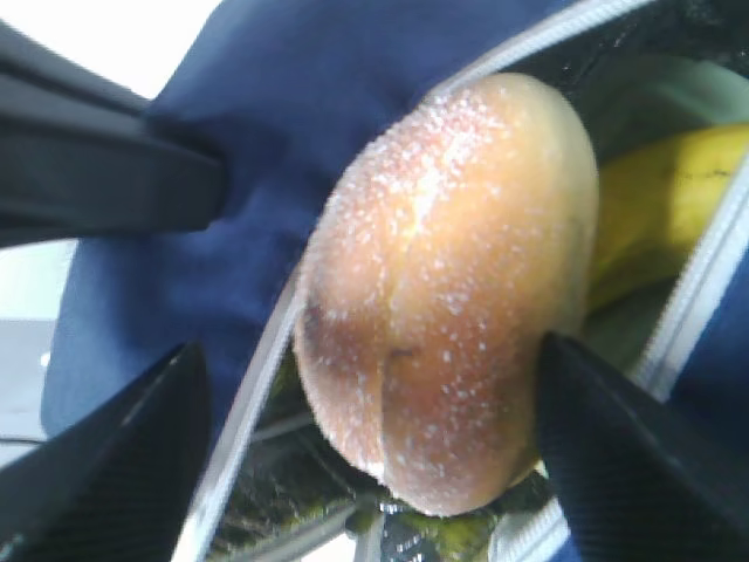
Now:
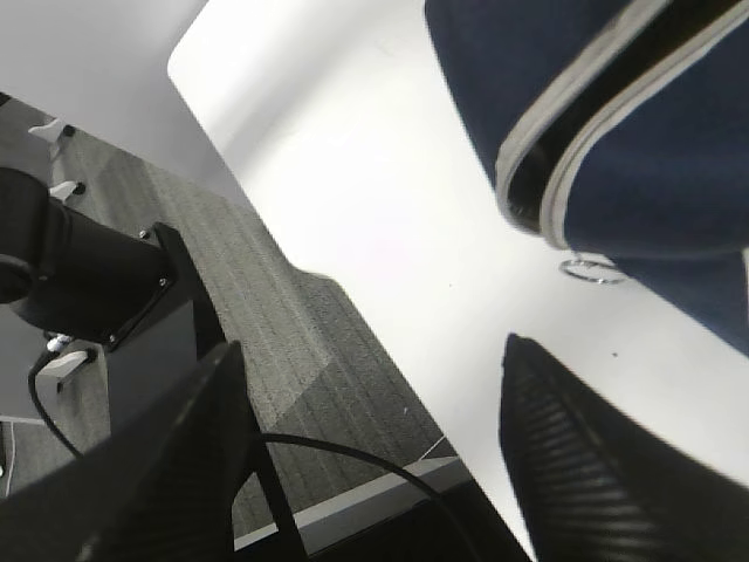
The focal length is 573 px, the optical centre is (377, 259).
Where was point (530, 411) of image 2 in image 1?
on the gripper
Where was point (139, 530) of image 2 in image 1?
on the gripper
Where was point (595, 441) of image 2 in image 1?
on the gripper
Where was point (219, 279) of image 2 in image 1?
hidden
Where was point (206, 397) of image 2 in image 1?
on the gripper
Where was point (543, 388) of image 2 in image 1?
on the gripper
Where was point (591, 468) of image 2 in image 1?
on the gripper
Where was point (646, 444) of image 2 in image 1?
on the gripper
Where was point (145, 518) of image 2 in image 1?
on the gripper
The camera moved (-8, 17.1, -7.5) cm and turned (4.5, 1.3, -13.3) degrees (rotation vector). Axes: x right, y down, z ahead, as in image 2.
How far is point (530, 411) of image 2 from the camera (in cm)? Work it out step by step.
In image 1: it moves with the camera, so can't triangulate
Estimated depth ≈ 10.0 cm
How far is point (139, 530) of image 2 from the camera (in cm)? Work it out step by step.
In image 1: it moves with the camera, so can't triangulate
Estimated depth ≈ 6.9 cm
